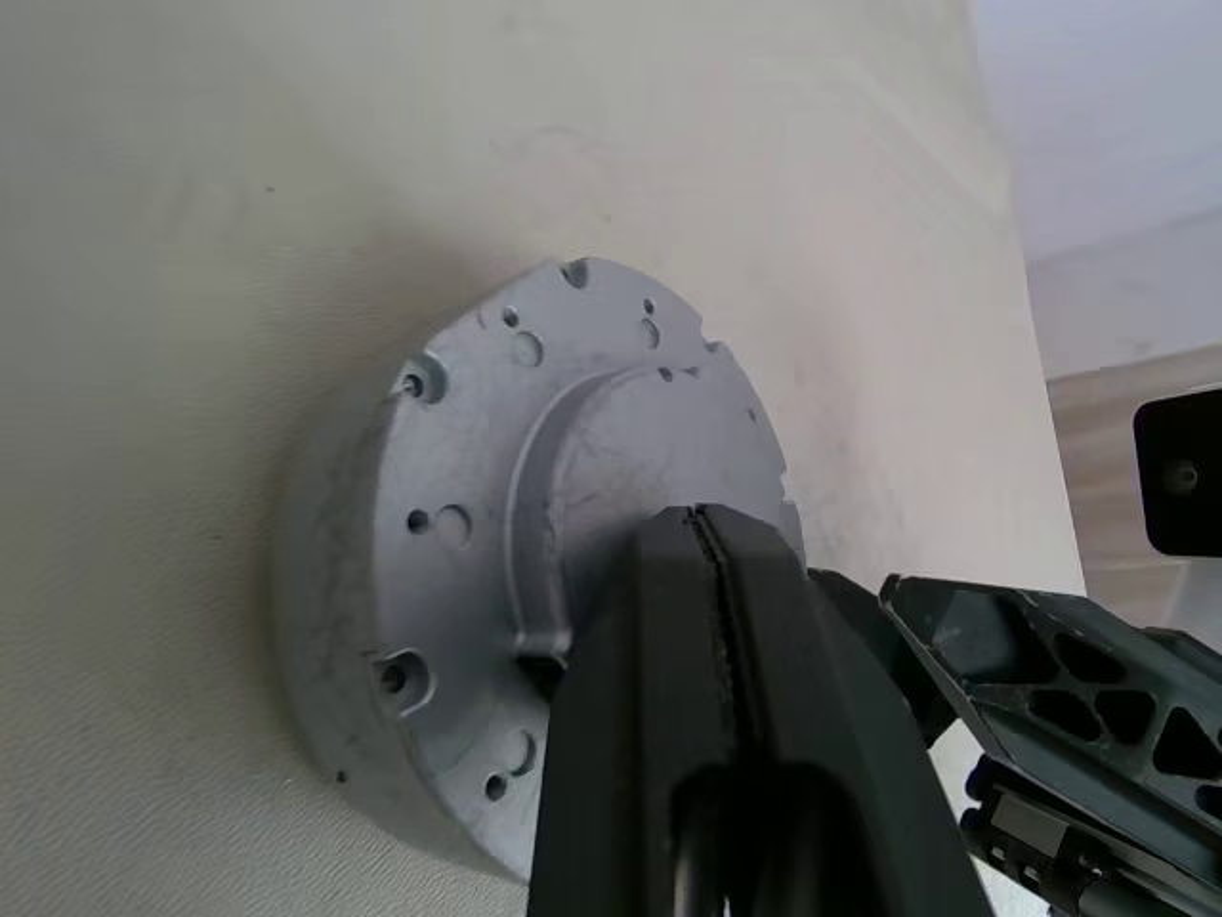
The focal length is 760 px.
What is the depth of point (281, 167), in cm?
11.8
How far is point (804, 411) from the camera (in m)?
0.24
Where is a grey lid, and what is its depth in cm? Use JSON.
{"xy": [487, 575], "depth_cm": 9.2}
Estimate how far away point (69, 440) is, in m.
0.09
